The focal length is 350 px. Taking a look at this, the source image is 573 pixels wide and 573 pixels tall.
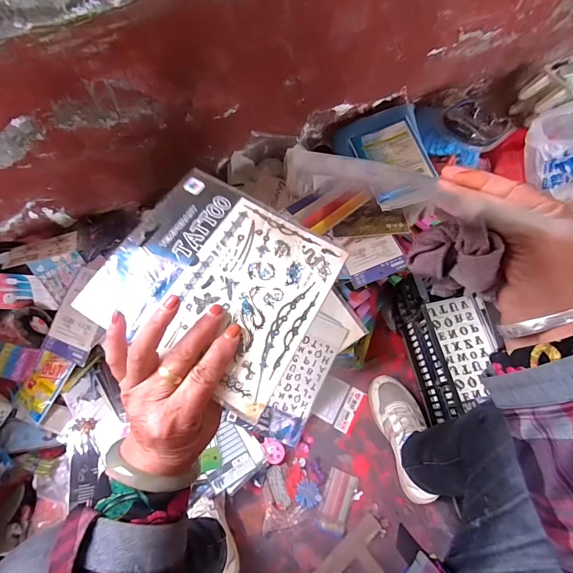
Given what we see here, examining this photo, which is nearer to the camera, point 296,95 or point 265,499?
point 265,499

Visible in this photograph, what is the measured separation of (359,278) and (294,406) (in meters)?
0.30

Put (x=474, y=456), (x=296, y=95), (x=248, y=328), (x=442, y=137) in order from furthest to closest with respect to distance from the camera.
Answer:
(x=442, y=137), (x=296, y=95), (x=474, y=456), (x=248, y=328)

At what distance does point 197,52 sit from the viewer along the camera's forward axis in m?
0.60

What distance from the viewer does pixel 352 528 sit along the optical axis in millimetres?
682

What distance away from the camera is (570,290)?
25.8 centimetres

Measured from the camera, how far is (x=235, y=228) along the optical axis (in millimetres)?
309

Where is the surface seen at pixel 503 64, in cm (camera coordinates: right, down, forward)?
(64.3, -65.7, 103.7)

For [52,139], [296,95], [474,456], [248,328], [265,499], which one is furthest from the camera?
[296,95]

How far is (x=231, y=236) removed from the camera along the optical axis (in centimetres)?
30.5

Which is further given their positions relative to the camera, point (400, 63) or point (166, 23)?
point (400, 63)

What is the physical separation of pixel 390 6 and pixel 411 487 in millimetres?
953

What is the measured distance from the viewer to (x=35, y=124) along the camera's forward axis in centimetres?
58.8

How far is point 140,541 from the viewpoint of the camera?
0.803 feet

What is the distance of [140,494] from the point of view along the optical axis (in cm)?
25.2

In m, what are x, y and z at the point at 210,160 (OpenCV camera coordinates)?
(-0.185, -0.305, 0.840)

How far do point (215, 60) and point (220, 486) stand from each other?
780 millimetres

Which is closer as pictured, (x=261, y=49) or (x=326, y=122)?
(x=261, y=49)

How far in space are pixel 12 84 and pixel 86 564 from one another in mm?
643

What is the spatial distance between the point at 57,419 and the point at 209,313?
0.66 meters

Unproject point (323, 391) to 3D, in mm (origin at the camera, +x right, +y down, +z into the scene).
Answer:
(81, 232, 773)

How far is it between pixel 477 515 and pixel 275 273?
34.1 centimetres

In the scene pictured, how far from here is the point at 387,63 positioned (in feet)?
2.71
